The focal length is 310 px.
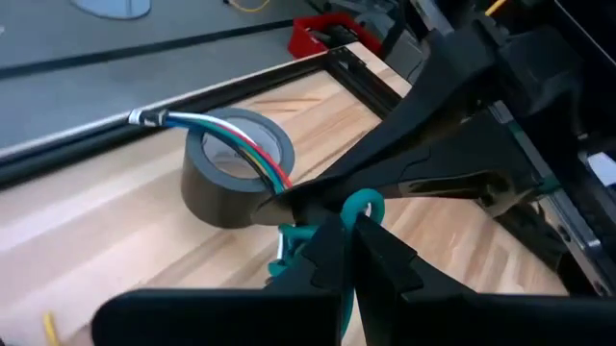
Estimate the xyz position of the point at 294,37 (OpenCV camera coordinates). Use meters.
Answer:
(-0.107, -0.875, 1.963)

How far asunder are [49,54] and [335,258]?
1840mm

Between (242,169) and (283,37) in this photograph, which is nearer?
(242,169)

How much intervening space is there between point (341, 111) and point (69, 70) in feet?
4.71

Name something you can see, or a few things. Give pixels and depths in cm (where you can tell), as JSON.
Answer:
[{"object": "coloured wires", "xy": [274, 181]}, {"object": "grey tape roll", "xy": [226, 178], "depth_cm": 27.4}]

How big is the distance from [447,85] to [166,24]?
2115 mm

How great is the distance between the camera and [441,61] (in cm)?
11.8

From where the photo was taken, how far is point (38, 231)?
0.855 feet

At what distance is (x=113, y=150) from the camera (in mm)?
327

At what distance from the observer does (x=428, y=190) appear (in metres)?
0.14

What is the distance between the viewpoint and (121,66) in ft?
4.88

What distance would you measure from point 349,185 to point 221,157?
0.615ft

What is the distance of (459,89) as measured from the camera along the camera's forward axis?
0.383 ft

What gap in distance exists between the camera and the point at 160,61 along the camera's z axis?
63.39 inches

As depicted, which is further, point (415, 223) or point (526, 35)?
point (415, 223)

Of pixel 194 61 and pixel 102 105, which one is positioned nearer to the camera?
pixel 102 105

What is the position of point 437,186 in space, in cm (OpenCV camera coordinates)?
(5.6, 0.5, 13.7)

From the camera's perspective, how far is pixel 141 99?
55.49 inches
